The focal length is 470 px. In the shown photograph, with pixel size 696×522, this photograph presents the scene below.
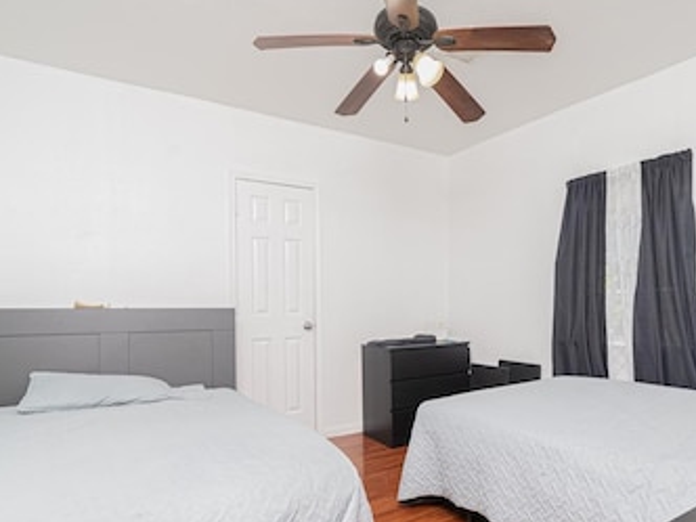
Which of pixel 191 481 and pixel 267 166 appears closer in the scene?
pixel 191 481

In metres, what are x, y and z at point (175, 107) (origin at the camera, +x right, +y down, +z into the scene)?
(-1.10, -0.99, 3.54)

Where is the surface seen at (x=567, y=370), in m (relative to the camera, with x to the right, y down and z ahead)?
(1.59, 0.79, 3.12)

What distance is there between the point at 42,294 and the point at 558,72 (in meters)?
3.36

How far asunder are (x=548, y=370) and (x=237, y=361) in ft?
7.62

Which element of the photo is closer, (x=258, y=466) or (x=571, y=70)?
(x=258, y=466)

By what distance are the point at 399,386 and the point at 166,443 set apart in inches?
80.5

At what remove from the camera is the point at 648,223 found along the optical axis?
269 cm

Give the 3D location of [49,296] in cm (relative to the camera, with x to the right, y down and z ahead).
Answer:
(-172, 24, 314)

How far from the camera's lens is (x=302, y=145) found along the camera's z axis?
3.92 m

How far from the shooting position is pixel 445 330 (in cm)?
439

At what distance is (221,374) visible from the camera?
3.28 m

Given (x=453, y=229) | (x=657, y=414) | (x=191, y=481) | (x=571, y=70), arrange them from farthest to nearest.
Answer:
1. (x=453, y=229)
2. (x=571, y=70)
3. (x=657, y=414)
4. (x=191, y=481)

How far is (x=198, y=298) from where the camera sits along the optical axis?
137 inches

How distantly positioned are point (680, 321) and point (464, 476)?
1589 millimetres

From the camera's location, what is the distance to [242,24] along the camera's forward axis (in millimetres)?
2611

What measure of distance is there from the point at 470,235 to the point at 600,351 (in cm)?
165

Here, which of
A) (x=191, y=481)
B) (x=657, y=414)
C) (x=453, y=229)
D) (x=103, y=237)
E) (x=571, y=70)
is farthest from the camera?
(x=453, y=229)

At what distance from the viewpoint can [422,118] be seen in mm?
3666

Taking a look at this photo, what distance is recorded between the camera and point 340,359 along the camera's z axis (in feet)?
12.9

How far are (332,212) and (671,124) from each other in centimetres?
247

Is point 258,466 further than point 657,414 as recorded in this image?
No

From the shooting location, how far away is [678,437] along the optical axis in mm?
1586
